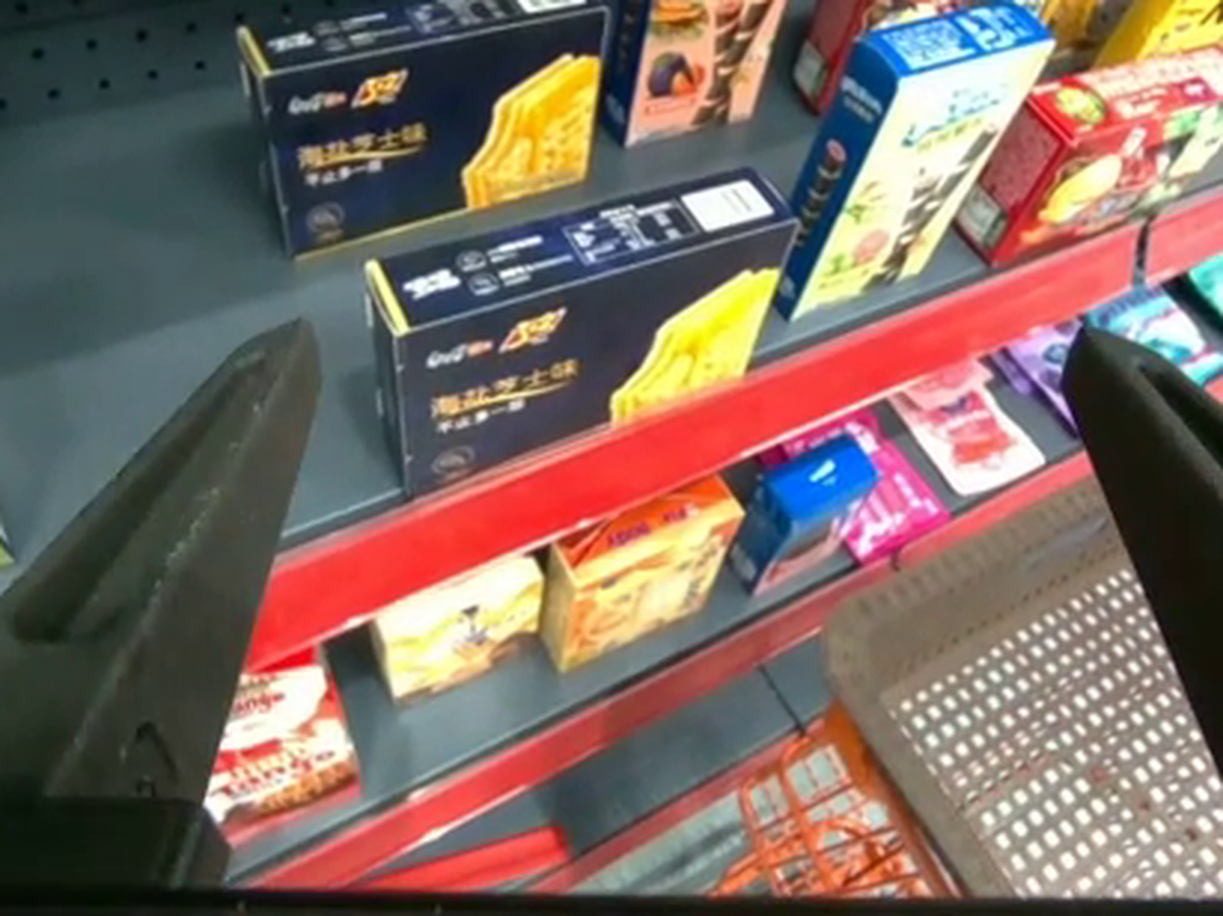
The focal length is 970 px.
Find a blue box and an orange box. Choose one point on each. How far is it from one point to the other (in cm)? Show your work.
Blue box: pixel (427, 102), depth ≈ 45.8 cm
Orange box: pixel (629, 569), depth ≈ 73.2 cm
Gap in the image plane ≈ 29.0 cm
Depth gap = 73.2 − 45.8 = 27.4 cm
Straight-line distance = √(gap in the image plane² + depth gap²) = √(29.0² + 27.4²) = 39.9 cm
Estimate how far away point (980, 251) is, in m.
0.533
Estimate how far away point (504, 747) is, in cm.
80.3
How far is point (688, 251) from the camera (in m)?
0.360
